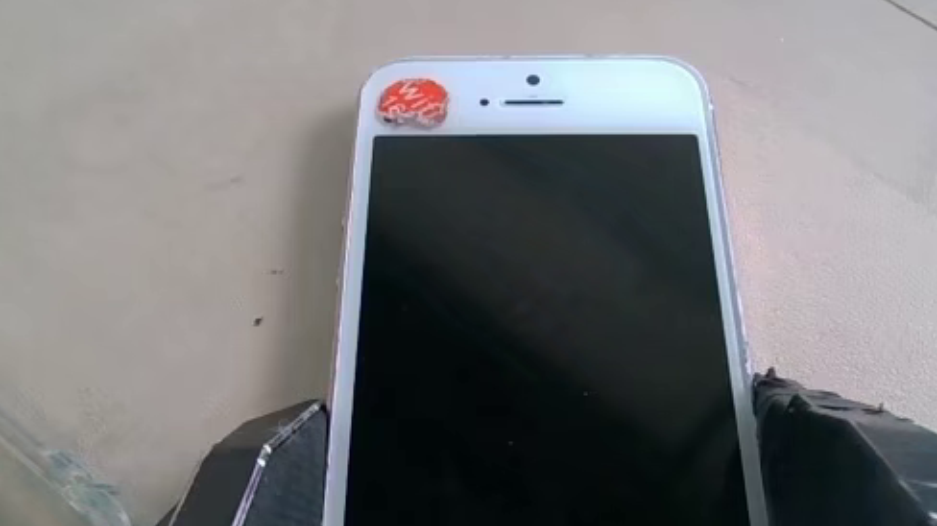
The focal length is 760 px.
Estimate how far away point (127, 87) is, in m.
0.13
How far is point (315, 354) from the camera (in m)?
0.11
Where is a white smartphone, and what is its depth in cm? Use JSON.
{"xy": [540, 454], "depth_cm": 9.4}
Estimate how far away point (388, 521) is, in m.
0.09
